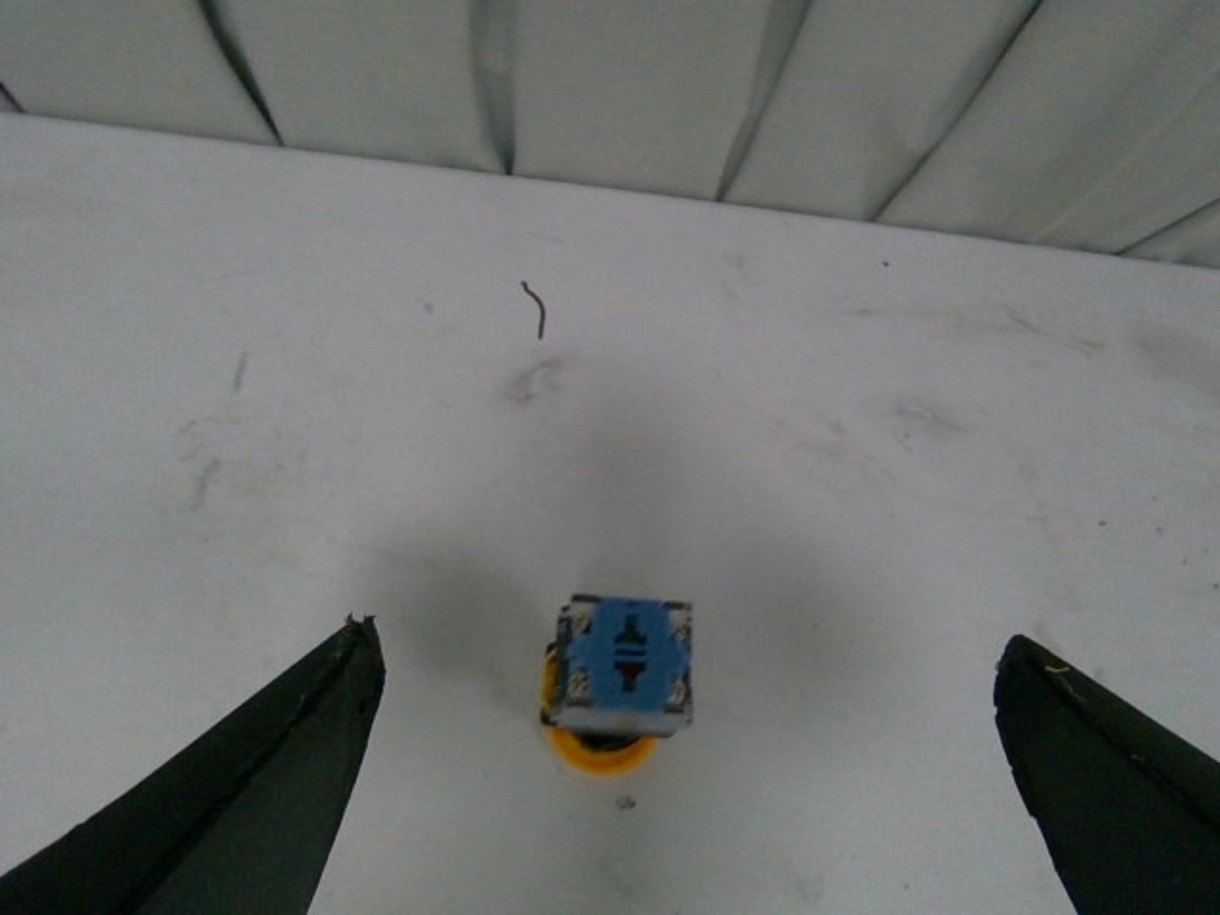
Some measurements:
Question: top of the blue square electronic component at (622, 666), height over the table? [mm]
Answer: approx. 72 mm

